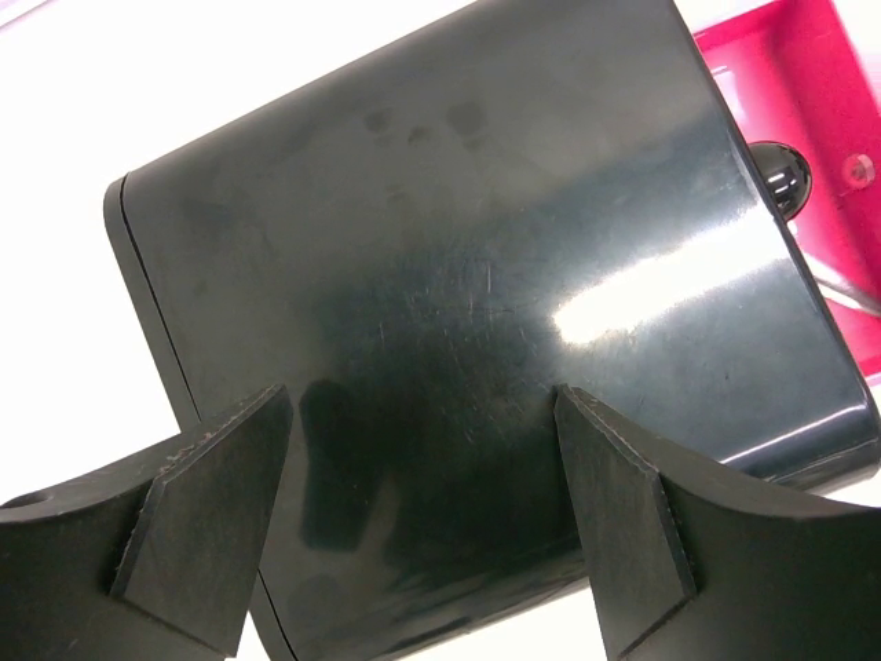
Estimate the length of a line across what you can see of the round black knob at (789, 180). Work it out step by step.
Actual size ≈ 2.4 cm
Endpoints: (770, 142), (803, 207)
Size in pixels = √((803 - 770)² + (207 - 142)²) = 73 px
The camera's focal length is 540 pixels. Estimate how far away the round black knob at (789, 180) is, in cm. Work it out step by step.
Depth = focal length × actual size / size in pixels = 540 × 2.4 / 73 = 17.8 cm
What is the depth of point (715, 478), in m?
0.083
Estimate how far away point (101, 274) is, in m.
0.375
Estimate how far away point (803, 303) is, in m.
0.147
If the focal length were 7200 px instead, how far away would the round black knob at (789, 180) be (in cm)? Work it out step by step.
Depth = focal length × actual size / size in pixels = 7200 × 2.4 / 73 = 236.7 cm
